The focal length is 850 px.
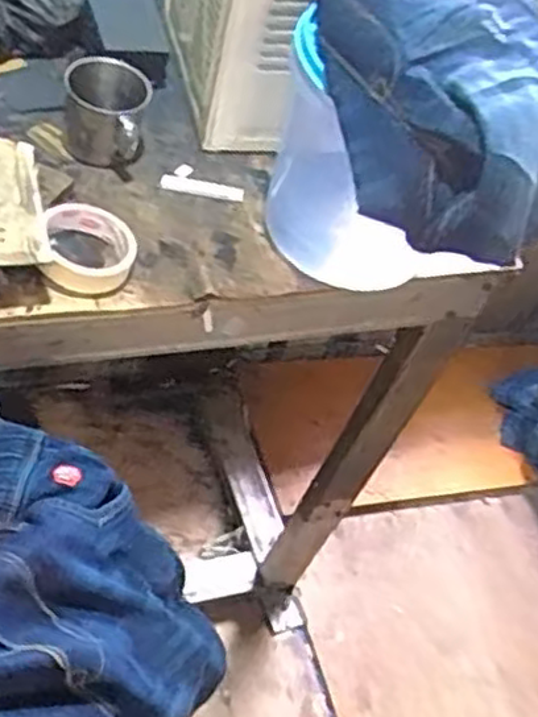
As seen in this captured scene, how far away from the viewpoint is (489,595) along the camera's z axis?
66.85 inches

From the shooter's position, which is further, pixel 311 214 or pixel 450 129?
pixel 311 214

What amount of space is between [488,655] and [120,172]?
120.1 centimetres

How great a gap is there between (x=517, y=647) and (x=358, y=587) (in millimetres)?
331

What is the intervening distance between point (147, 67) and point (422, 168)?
0.405 m

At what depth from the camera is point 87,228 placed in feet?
2.597

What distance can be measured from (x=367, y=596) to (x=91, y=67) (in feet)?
3.648

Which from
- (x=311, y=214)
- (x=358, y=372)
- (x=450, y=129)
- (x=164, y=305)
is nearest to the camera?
(x=450, y=129)

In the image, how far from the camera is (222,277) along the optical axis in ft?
2.665

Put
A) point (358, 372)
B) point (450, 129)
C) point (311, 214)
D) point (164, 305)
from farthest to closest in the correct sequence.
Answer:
point (358, 372), point (311, 214), point (164, 305), point (450, 129)

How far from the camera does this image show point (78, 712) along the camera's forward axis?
0.472 m

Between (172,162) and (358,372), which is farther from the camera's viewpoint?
(358,372)

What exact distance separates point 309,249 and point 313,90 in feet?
0.623

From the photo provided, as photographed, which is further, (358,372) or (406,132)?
(358,372)

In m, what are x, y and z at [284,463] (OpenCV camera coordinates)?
(0.028, 0.228, 1.833)

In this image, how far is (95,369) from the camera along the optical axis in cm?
165.1

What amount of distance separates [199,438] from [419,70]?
3.620 feet

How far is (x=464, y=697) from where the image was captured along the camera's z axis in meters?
1.558

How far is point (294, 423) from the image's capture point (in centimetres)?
182.0

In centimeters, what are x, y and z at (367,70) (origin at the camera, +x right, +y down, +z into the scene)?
(7.4, -22.4, 68.9)

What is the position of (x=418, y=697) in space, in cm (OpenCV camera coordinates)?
(26.5, 61.3, 153.4)

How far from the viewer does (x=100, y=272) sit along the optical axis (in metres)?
0.747

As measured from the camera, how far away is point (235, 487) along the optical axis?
1.625 metres
